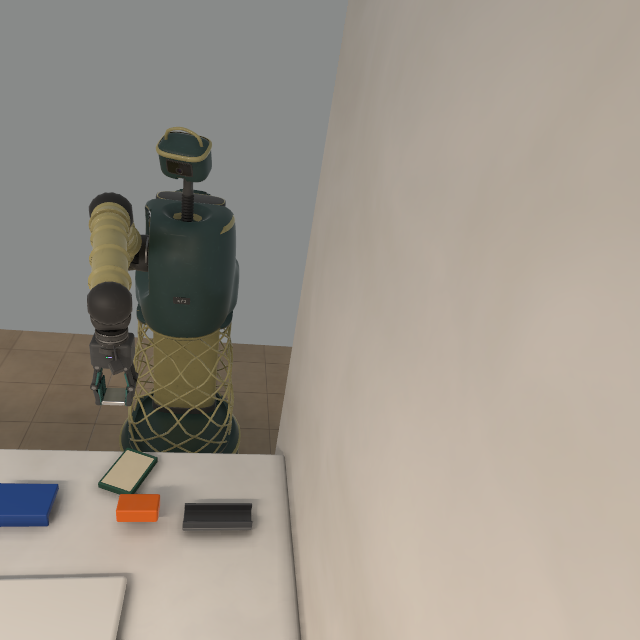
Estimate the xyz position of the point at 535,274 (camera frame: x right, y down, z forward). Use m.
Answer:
(0.147, -0.031, 0.356)

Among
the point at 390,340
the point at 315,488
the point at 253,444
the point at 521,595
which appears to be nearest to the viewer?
the point at 521,595

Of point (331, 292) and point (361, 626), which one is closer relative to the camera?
point (361, 626)

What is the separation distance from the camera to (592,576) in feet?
0.93

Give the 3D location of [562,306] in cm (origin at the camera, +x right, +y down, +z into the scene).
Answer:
(15.2, -0.8, 32.5)

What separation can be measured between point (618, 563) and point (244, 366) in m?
3.08

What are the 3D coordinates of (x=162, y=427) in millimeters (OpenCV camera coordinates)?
(-736, 503, 2433)

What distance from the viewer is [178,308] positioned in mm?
1923

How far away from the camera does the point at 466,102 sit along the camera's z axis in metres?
0.48

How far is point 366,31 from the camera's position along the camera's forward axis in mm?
879

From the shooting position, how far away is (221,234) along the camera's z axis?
1.88m

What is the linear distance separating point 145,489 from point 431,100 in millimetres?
1133

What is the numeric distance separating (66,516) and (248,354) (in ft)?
7.25

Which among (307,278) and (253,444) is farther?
(253,444)

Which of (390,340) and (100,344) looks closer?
(390,340)

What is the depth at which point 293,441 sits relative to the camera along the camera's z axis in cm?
134.6

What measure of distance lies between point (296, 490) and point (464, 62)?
3.340ft

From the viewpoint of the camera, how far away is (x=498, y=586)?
374 mm

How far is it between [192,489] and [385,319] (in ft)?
2.89

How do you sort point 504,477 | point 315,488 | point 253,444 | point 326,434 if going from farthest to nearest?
point 253,444 > point 315,488 > point 326,434 > point 504,477

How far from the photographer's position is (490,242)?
0.42 meters

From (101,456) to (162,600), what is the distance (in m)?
0.44

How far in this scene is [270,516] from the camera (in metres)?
1.29
